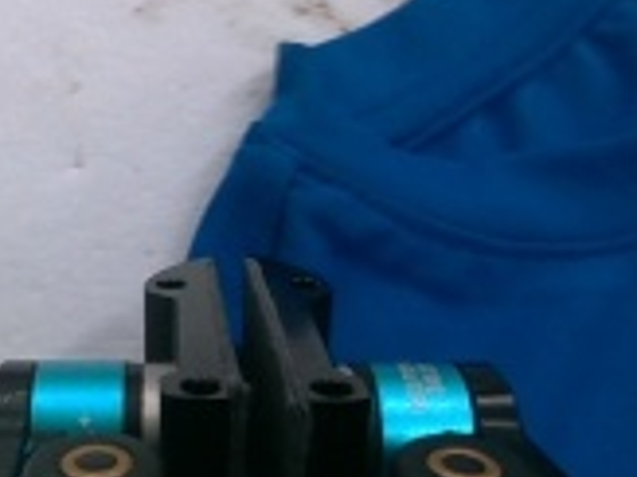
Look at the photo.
Ranking the spot at (x=283, y=107) and the collar at (x=584, y=111) by distance from the camera, which comes out farther?
a. the collar at (x=584, y=111)
b. the spot at (x=283, y=107)
a.
For the spot at (x=107, y=463) and the spot at (x=111, y=170), which is farther from the camera?
a. the spot at (x=107, y=463)
b. the spot at (x=111, y=170)
b.
How much is the distance from the spot at (x=463, y=314) to the collar at (x=584, y=111)?
a. 2.1 cm
b. 5.5 cm
c. 3.4 cm
d. 8.8 cm
b.
